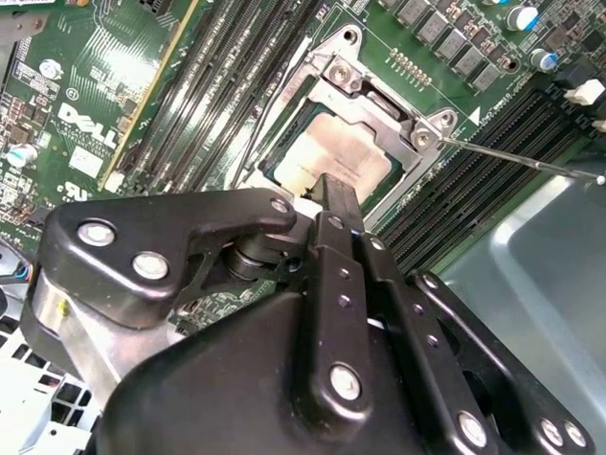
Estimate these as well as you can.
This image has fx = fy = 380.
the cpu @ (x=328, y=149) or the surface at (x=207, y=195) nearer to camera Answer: surface at (x=207, y=195)
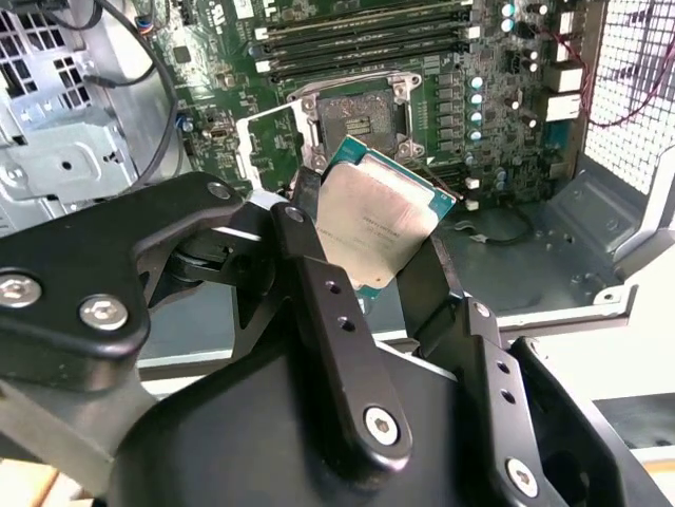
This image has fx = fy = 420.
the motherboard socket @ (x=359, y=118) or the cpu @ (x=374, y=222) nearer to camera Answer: cpu
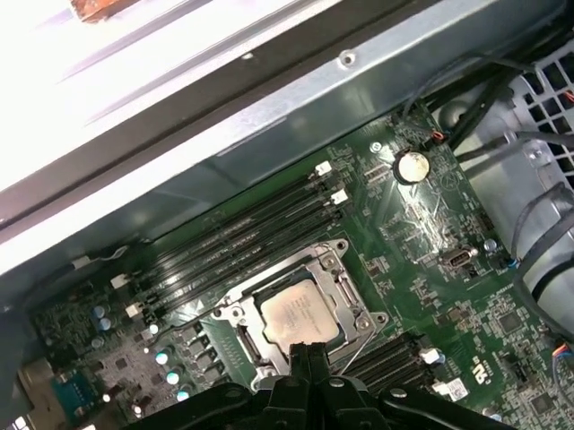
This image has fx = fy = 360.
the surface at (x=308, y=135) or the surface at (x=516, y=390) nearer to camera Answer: surface at (x=308, y=135)
